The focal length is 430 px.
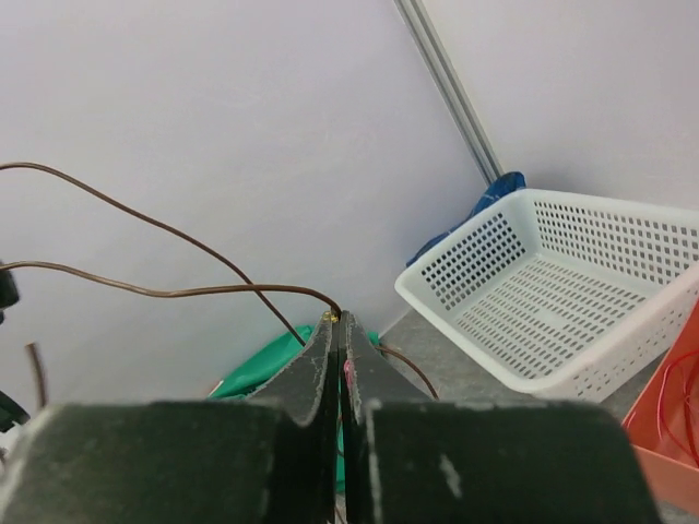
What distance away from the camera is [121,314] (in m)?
0.68

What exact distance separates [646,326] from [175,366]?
0.67 meters

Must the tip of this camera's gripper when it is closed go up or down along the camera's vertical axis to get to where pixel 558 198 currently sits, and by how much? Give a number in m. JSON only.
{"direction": "up", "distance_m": 0.112}

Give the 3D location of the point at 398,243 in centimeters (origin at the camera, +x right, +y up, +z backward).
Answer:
(9.9, 3.7, -83.8)

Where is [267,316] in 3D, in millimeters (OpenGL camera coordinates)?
(-145, -95, -768)

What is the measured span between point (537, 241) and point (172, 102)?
0.61 m

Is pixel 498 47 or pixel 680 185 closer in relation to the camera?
pixel 680 185

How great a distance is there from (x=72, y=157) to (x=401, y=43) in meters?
0.58

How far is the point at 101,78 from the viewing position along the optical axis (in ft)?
2.02

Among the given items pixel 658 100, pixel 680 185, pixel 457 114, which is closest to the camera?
pixel 658 100

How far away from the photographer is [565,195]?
23.05 inches

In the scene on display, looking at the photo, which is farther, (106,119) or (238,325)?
(238,325)

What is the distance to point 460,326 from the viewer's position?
2.140ft

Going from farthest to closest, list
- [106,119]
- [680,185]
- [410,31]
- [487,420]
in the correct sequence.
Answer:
1. [410,31]
2. [106,119]
3. [680,185]
4. [487,420]

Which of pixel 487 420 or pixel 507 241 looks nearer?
pixel 487 420

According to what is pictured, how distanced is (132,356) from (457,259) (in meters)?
0.55

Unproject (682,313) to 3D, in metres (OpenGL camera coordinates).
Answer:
(0.306, -0.046, -0.386)

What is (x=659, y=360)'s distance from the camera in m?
0.42

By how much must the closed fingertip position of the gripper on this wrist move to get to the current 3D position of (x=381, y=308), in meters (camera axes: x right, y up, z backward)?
(0.070, -0.069, -0.700)

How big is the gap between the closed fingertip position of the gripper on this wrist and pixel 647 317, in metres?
0.33

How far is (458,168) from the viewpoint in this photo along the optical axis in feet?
2.81

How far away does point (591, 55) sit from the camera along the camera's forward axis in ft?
1.84

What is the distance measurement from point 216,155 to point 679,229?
62.8 cm

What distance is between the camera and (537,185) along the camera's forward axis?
809 mm

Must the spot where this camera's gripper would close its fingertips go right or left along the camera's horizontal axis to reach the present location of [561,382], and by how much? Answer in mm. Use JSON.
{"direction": "right", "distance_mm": 183}

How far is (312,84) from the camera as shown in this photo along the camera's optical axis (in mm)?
726

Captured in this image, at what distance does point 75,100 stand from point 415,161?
1.856 ft
